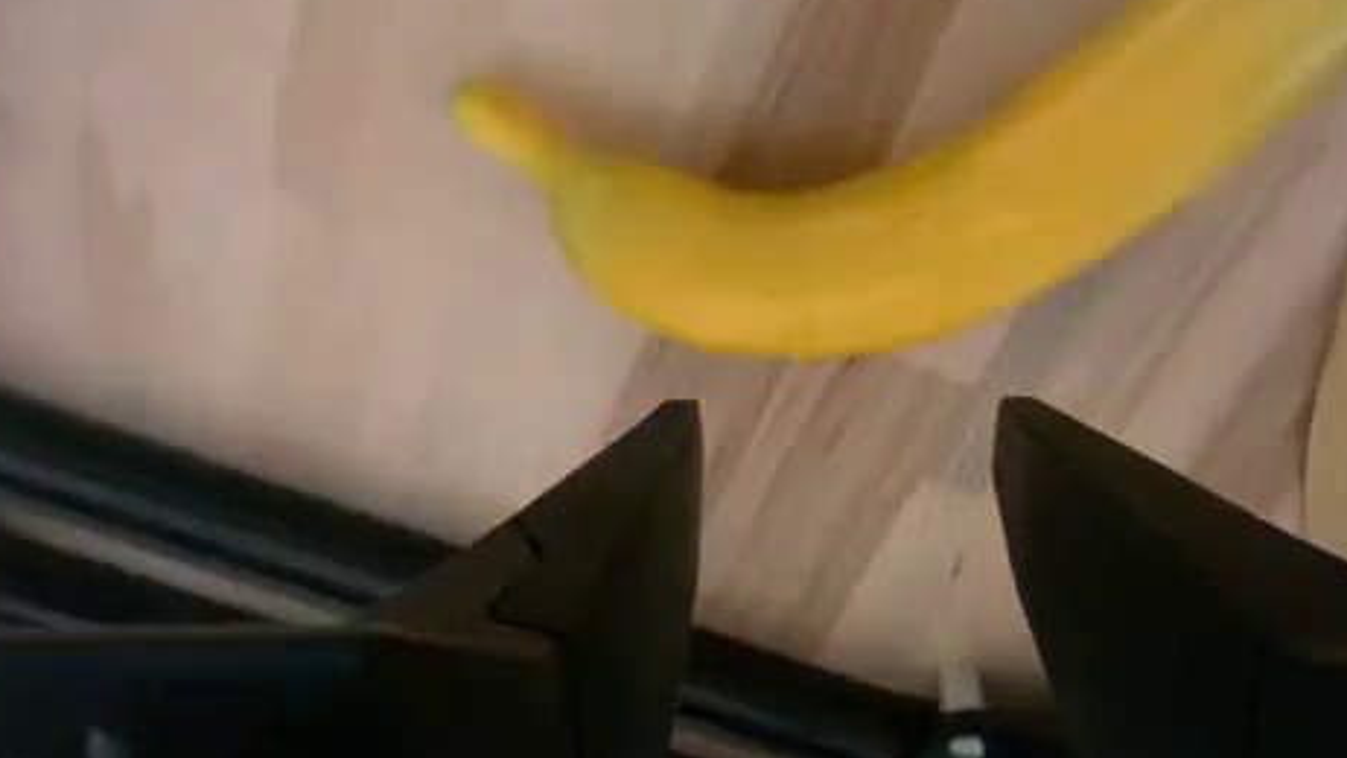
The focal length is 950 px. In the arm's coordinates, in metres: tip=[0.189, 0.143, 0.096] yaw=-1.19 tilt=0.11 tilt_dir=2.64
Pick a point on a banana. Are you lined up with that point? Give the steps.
Banana: at (858, 266)
Spot straight below the gripper: (851, 215)
Offset right in the picture ≈ 0.002 m
Offset up in the picture ≈ -0.009 m
Picture right, in the arm's axes = (cos(yaw), sin(yaw)) = (cos(-1.19), sin(-1.19)) = (0.372, -0.928)
Picture up, in the arm's axes = (-sin(yaw), cos(yaw)) = (0.928, 0.372)
Move = offset right · picture right + offset up · picture up = 0.002 · (0.372, -0.928) + (-0.009) · (0.928, 0.372) = (-0.008, -0.005) m
New position = tip + move = (0.189, 0.143) + (-0.008, -0.005) = (0.181, 0.138) m
Distance to move = √((-0.008)² + (-0.005)²) = 0.009 m
Lined up (within 0.02 m)? 0.009 < 0.02, so yes
